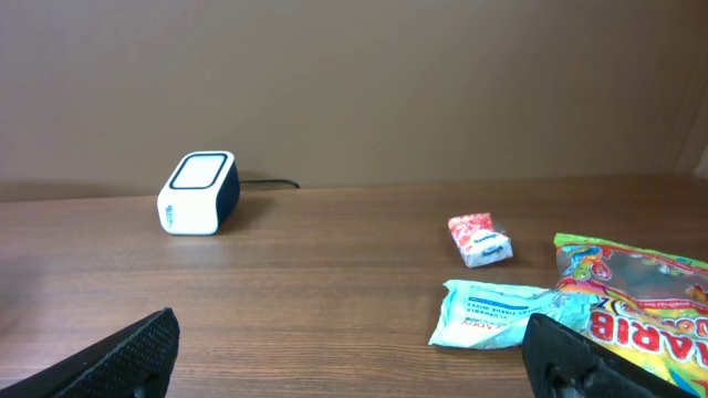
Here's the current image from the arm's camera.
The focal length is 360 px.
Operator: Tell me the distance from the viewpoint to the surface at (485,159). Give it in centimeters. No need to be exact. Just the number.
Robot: 61
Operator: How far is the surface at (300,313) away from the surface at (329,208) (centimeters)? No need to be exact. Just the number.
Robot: 23
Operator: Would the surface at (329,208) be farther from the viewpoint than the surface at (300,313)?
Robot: Yes.
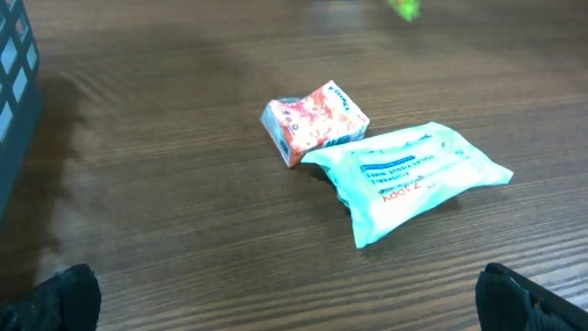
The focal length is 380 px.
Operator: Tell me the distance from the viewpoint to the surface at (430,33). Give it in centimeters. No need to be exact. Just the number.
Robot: 45
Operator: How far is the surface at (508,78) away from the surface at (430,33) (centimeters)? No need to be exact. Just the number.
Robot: 10
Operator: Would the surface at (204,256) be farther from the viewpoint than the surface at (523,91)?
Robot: No.
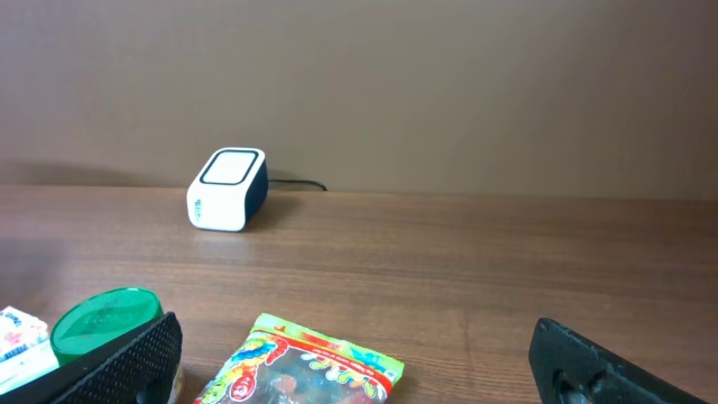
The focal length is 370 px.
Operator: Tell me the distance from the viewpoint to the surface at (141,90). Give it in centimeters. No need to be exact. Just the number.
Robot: 60
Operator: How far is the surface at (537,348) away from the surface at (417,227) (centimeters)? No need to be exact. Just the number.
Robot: 43
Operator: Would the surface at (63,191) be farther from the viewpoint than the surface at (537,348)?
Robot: Yes.
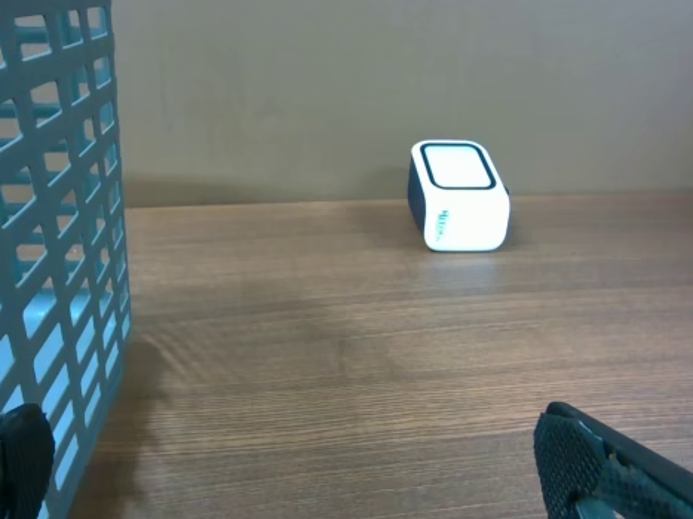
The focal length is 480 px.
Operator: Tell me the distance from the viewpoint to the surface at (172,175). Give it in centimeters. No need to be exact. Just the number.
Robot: 59
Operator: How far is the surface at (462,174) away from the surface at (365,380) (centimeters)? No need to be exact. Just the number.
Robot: 28
